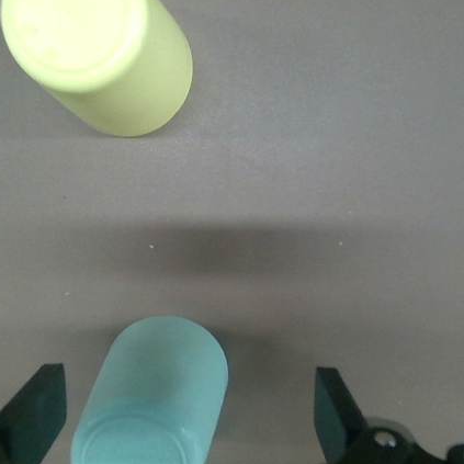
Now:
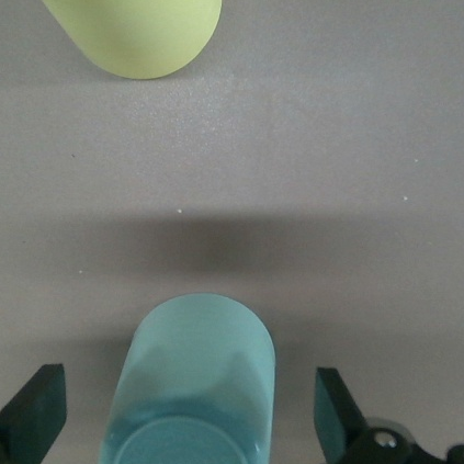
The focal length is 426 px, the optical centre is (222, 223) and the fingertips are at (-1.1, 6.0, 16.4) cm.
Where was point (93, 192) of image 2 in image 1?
[82, 225]
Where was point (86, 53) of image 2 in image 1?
[78, 114]
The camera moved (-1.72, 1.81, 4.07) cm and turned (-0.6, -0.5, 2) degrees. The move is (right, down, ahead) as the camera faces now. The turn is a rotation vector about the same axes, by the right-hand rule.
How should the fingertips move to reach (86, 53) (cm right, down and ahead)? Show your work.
Match in image 1: (78, 114)
Lens distortion: small
Corrected for the turn = (78, 114) rotated by (0.6, 0.5, -2) degrees = (78, 115)
Parallax in y = 115 - 53 = 62 px
Pixels from centre = 115 - 223 = -108 px
Depth = (focal length · move down - pixels from centre · move ahead) / parallax = (426 · 1.81 - (-108) · 4.07) / 62 = (771.06 - (-439.56)) / 62 = 1210.62 / 62 = 19.5 cm
Right of the camera = (x - centre x) · depth / focal length = (86 - 222) · 19.5 / 426 = -6.2 cm
Down from the camera = (y - centre y) · depth / focal length = (53 - 223) · 19.5 / 426 = -7.8 cm
Offset = (right, down, depth) - fingertips = (-6.2, -7.8, 19.5) - (-1.1, 6.0, 16.4) = (-5.1, -13.8, 3.1) cm
Would closing now pinch that exact spot? no
